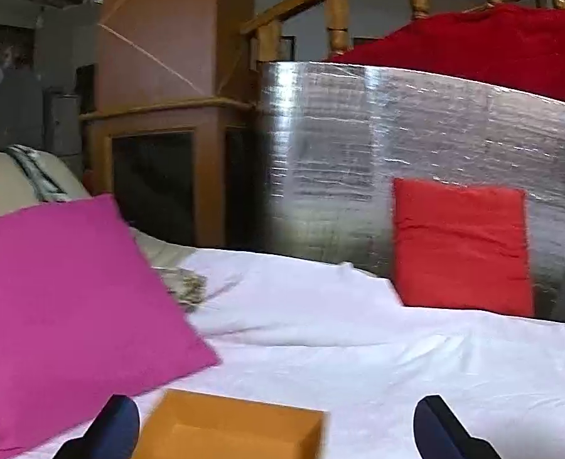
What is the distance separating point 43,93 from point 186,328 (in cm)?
448.4

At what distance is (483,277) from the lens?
0.889 metres

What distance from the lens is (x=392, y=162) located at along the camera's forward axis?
1090 millimetres

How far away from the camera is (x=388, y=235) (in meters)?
1.148

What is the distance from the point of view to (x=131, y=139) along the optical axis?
1012mm

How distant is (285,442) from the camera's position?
40.7cm

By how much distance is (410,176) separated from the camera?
1087mm

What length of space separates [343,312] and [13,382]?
57.8cm

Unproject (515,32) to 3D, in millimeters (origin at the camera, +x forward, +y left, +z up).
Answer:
(903, -690, 630)

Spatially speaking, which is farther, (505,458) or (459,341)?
(459,341)

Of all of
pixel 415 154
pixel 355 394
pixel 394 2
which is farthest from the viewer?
pixel 394 2

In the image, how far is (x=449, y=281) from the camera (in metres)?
0.896

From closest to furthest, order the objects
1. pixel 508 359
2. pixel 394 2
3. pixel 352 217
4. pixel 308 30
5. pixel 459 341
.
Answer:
pixel 508 359 → pixel 459 341 → pixel 352 217 → pixel 394 2 → pixel 308 30

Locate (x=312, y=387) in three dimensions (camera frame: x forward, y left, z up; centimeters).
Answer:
(54.1, -4.6, -23.3)

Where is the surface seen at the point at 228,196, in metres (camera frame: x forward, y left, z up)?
(1.066, 0.148, 0.094)

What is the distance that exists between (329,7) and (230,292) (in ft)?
3.067

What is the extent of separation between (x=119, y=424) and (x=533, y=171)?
3.989 feet

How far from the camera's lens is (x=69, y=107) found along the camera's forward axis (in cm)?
428.7

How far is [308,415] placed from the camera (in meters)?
0.388

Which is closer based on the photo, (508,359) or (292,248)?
(508,359)

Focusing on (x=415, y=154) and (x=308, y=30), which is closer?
(x=415, y=154)

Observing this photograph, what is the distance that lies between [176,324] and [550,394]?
0.638m

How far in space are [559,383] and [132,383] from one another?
70.8cm
